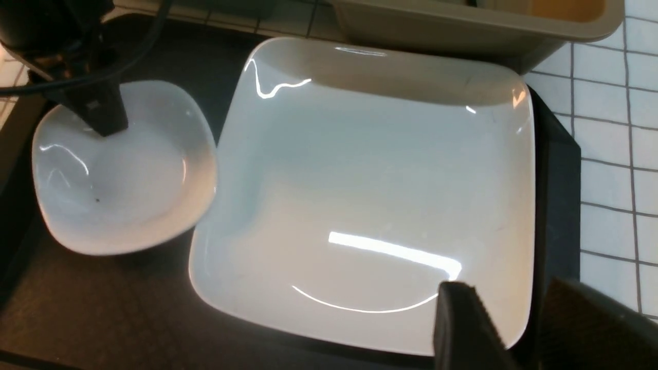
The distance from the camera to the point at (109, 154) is 0.360 meters.
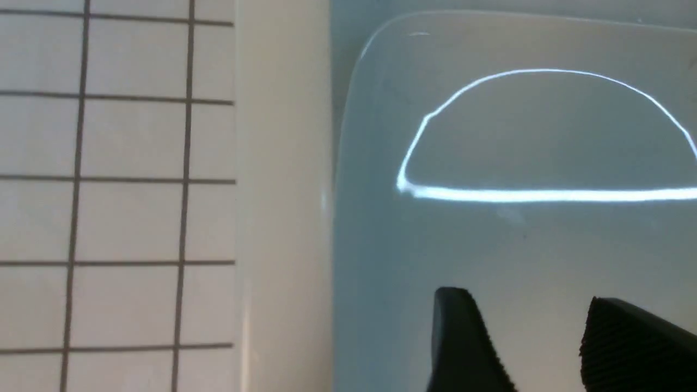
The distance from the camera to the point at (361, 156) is 0.238 meters.
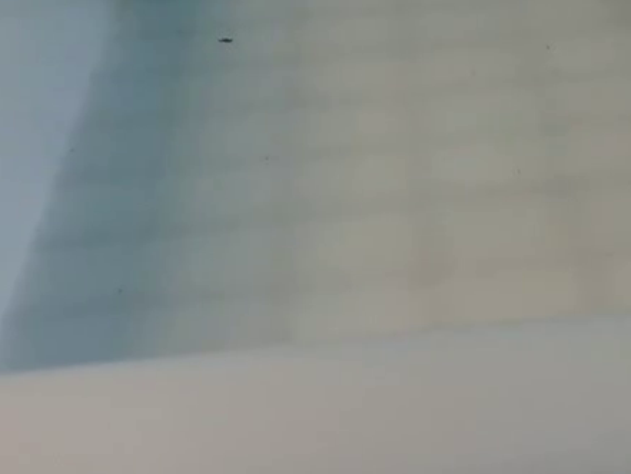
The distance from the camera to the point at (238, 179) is 0.456 meters.
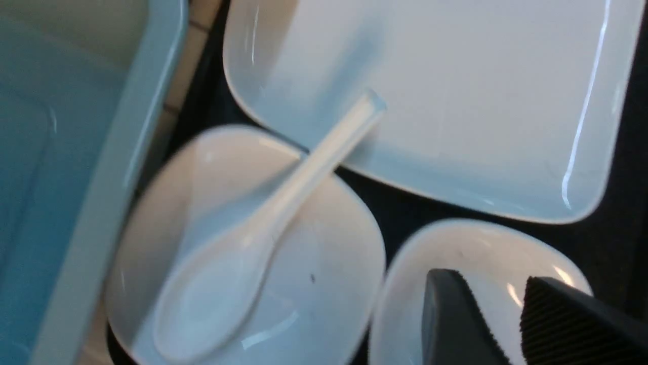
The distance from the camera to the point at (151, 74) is 0.159 meters.
